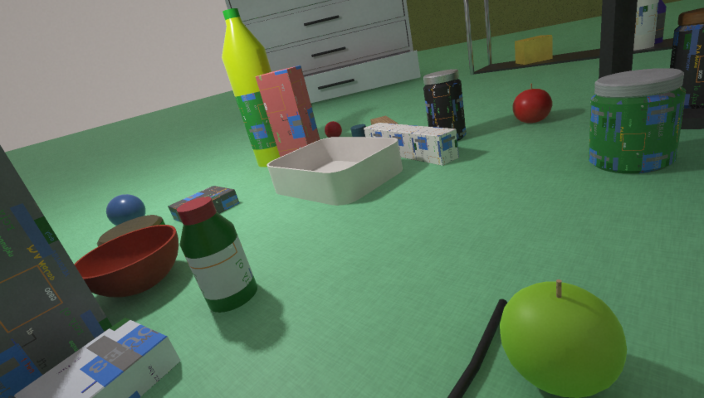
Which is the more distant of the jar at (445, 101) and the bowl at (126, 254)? the jar
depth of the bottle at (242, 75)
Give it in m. 0.706 meters
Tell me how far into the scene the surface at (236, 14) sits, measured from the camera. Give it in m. 0.694 meters
